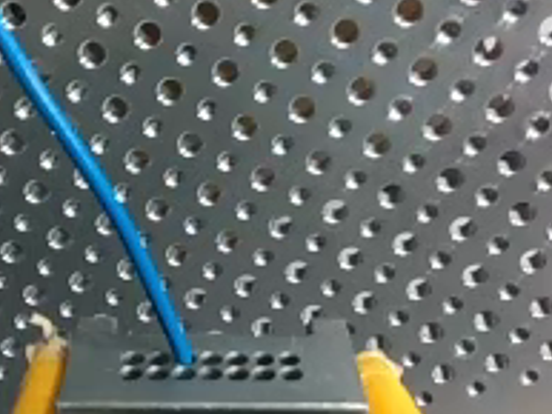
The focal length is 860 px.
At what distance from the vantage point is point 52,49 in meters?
0.28

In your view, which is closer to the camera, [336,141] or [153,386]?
[153,386]

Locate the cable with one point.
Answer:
(70, 144)

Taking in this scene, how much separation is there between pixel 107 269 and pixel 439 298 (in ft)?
0.41

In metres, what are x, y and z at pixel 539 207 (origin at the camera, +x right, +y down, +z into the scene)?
(0.090, 0.000, 0.306)

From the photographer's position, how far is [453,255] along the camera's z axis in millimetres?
315

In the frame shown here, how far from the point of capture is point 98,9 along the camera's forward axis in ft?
0.91

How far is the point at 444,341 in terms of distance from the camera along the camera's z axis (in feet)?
1.09

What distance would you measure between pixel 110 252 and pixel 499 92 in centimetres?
14.7

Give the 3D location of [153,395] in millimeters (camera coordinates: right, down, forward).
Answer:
(-16, 25, 110)

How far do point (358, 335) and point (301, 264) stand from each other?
0.123 ft

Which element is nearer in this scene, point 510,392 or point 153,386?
point 153,386

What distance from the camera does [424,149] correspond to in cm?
29.7

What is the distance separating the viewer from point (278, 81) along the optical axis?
0.29 metres

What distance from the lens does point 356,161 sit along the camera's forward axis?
29.9 cm

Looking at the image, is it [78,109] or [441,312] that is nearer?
[78,109]

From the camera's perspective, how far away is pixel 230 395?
111mm

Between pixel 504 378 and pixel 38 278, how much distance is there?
18.4 cm
